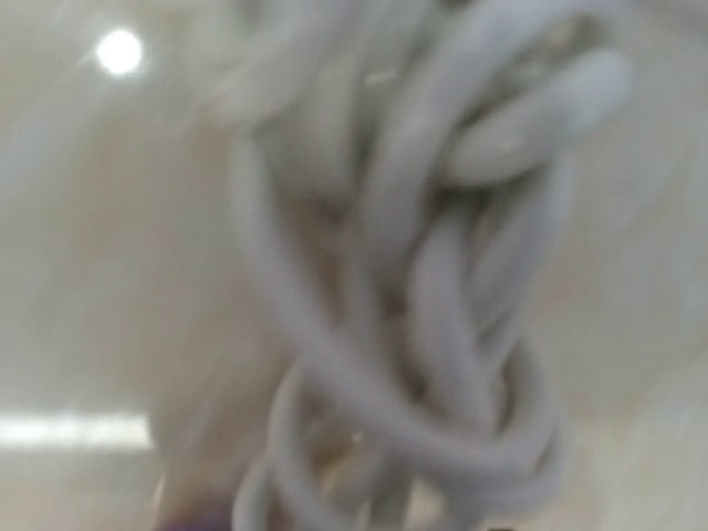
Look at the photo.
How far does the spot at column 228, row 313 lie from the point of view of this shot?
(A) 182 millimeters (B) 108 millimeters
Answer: (B) 108 millimeters
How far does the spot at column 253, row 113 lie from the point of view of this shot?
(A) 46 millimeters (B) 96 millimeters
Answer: (B) 96 millimeters
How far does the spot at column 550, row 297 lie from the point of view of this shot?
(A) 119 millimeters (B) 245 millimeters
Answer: (A) 119 millimeters
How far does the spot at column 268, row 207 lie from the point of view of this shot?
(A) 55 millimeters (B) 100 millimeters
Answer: (B) 100 millimeters
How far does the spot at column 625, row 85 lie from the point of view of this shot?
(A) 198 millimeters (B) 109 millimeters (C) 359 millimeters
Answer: (B) 109 millimeters
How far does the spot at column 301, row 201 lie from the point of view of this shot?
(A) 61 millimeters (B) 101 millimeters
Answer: (B) 101 millimeters
